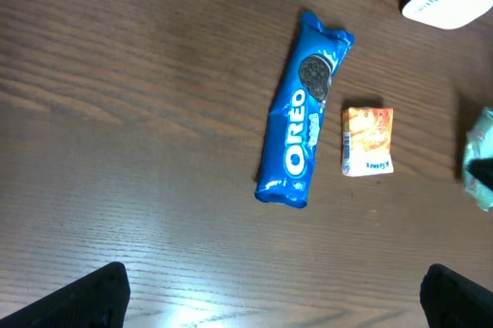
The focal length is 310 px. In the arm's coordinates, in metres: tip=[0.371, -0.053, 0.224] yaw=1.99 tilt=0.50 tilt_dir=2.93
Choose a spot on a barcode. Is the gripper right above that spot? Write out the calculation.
Barcode: at (345, 134)
Spot straight below the gripper: (202, 191)
Offset right in the picture ≈ 0.151 m
Offset up in the picture ≈ 0.062 m
Picture right, in the arm's axes = (cos(yaw), sin(yaw)) = (cos(1.99), sin(1.99)) = (-0.407, 0.913)
Picture up, in the arm's axes = (-sin(yaw), cos(yaw)) = (-0.913, -0.407)
Move = offset right × picture right + offset up × picture up = 0.151 × (-0.407, 0.913) + 0.062 × (-0.913, -0.407) = (-0.118, 0.113) m
Goal = tip + move = (0.371, -0.053) + (-0.118, 0.113) = (0.253, 0.060) m
Distance to move = √((-0.118)² + 0.113²) = 0.163 m
Lined up (within 0.02 m)? 0.163 ≥ 0.02, so no
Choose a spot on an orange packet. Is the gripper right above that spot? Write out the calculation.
Orange packet: at (367, 122)
Spot straight below the gripper: (202, 191)
Offset right in the picture ≈ 0.170 m
Offset up in the picture ≈ 0.074 m
Picture right, in the arm's axes = (cos(yaw), sin(yaw)) = (cos(1.99), sin(1.99)) = (-0.407, 0.913)
Picture up, in the arm's axes = (-sin(yaw), cos(yaw)) = (-0.913, -0.407)
Move = offset right × picture right + offset up × picture up = 0.170 × (-0.407, 0.913) + 0.074 × (-0.913, -0.407) = (-0.137, 0.125) m
Goal = tip + move = (0.371, -0.053) + (-0.137, 0.125) = (0.234, 0.072) m
Distance to move = √((-0.137)² + 0.125²) = 0.185 m
Lined up (within 0.02 m)? 0.185 ≥ 0.02, so no
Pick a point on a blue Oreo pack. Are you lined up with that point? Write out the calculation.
Blue Oreo pack: at (323, 47)
Spot straight below the gripper: (202, 191)
Offset right in the picture ≈ 0.115 m
Offset up in the picture ≈ 0.148 m
Picture right, in the arm's axes = (cos(yaw), sin(yaw)) = (cos(1.99), sin(1.99)) = (-0.407, 0.913)
Picture up, in the arm's axes = (-sin(yaw), cos(yaw)) = (-0.913, -0.407)
Move = offset right × picture right + offset up × picture up = 0.115 × (-0.407, 0.913) + 0.148 × (-0.913, -0.407) = (-0.182, 0.045) m
Goal = tip + move = (0.371, -0.053) + (-0.182, 0.045) = (0.189, -0.008) m
Distance to move = √((-0.182)² + 0.045²) = 0.187 m
Lined up (within 0.02 m)? 0.187 ≥ 0.02, so no
